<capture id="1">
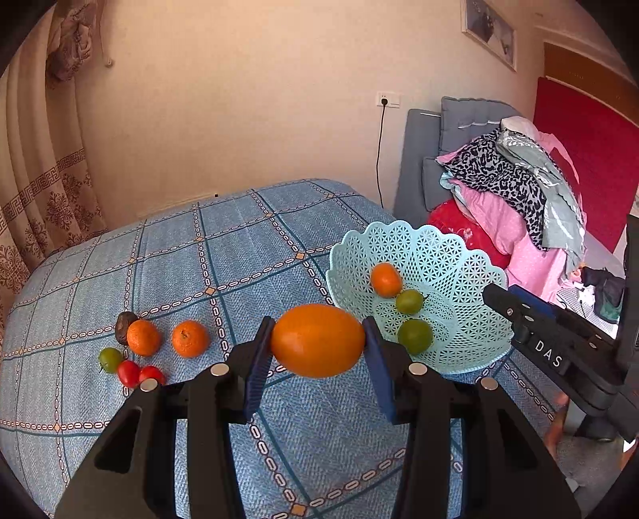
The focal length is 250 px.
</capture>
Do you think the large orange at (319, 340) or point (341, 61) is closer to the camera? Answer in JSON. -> {"answer": "large orange at (319, 340)"}
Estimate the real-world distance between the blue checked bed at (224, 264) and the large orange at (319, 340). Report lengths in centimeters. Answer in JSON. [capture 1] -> {"answer_cm": 26.1}
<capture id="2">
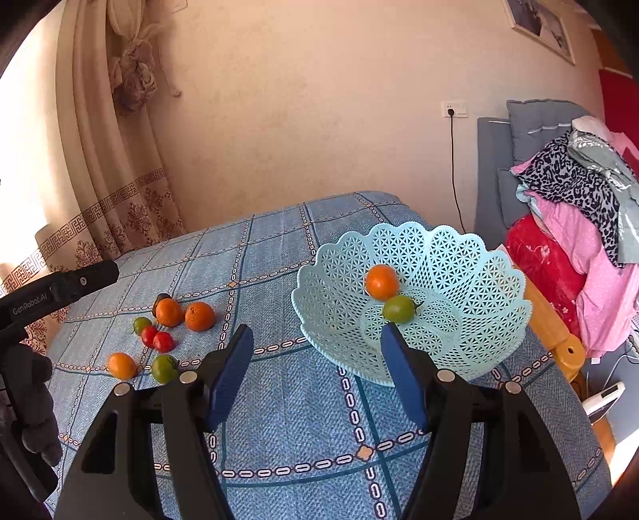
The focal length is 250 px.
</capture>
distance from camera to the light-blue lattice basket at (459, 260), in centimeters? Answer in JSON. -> {"answer_cm": 25.1}
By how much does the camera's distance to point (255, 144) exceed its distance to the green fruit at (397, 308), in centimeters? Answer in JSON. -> {"answer_cm": 81.9}
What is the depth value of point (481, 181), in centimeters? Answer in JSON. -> {"answer_cm": 117.1}
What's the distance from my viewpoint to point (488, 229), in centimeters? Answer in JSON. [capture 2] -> {"answer_cm": 124.0}
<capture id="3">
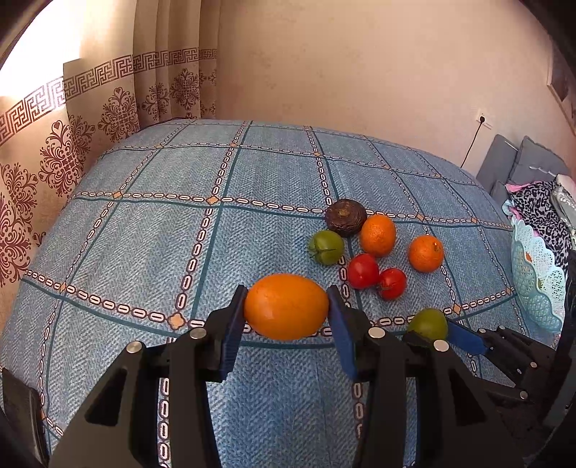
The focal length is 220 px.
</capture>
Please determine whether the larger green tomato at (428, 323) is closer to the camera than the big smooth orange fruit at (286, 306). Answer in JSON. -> {"answer": false}
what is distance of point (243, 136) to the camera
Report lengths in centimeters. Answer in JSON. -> {"answer_cm": 34.4}
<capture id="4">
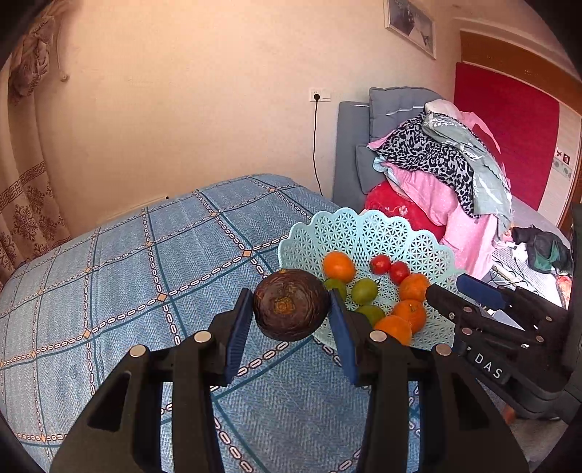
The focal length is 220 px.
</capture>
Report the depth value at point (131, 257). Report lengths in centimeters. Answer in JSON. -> {"answer_cm": 29.2}
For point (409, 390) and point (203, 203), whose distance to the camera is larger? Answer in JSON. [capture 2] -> {"answer": "point (203, 203)"}
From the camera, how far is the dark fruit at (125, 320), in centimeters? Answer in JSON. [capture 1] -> {"answer_cm": 21.2}
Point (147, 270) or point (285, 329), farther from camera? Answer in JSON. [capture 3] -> {"answer": "point (147, 270)"}
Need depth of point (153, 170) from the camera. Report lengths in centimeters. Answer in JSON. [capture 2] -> {"answer_cm": 93.6}
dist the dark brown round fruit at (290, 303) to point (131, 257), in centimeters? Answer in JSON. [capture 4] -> {"answer_cm": 31.2}
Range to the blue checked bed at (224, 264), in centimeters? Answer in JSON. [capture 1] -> {"answer_cm": 32.5}
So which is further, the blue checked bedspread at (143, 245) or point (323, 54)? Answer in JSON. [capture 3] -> {"answer": "point (323, 54)"}
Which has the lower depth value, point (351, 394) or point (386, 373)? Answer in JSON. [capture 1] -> {"answer": "point (386, 373)"}
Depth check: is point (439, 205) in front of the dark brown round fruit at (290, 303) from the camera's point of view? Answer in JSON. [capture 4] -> {"answer": false}
